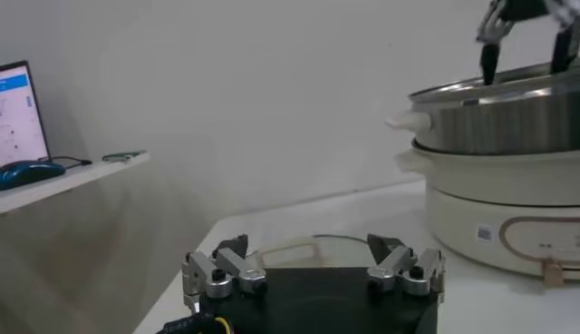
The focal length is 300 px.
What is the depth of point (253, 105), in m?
0.722
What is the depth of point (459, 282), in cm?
35.4
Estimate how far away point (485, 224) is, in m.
0.346
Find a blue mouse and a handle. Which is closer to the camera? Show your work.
Blue mouse: pixel (24, 171), depth ~ 48.0 cm
Handle: pixel (411, 121), depth ~ 39.6 cm
Depths: 39.6 < 48.0
Answer: handle
